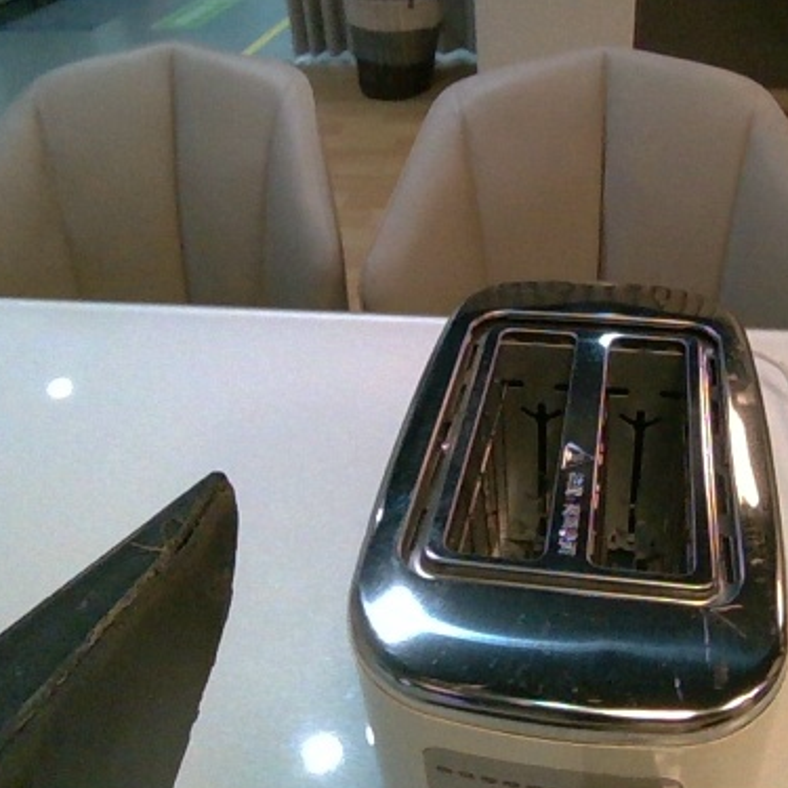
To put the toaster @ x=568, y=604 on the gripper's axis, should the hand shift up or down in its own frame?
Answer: Move the gripper down.
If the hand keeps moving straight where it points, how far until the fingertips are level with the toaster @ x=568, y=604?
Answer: Around 11.8 cm to go.
